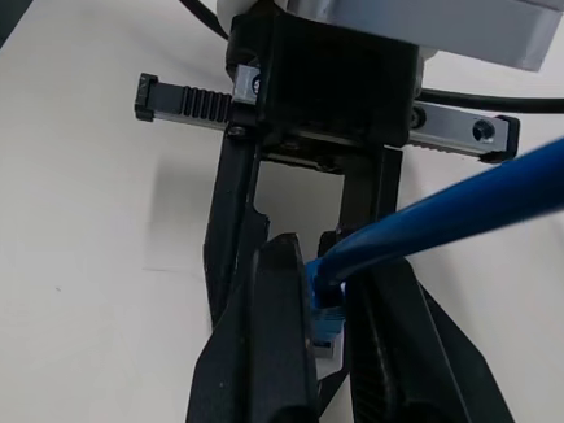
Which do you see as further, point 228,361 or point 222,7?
point 222,7

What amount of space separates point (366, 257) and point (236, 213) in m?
0.067

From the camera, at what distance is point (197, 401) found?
0.064 m

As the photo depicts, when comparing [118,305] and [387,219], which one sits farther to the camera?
[118,305]

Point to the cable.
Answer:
[532, 175]

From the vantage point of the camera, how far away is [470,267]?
0.688 feet

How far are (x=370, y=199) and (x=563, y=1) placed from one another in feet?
0.229

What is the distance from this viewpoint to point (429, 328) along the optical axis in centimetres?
6.8

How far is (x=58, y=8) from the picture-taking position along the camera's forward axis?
23.8 cm

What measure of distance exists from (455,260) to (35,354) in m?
0.159

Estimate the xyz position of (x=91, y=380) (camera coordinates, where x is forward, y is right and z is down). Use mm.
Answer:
(154, -58, 51)

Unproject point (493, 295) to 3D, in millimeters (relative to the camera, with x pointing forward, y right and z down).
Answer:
(205, 84, 33)

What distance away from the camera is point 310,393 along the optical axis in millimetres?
60

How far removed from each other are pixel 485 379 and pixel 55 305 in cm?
14.1

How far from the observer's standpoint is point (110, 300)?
6.68 inches

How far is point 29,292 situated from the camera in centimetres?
16.7

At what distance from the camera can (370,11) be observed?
7.7 centimetres

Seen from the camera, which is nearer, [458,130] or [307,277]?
[307,277]
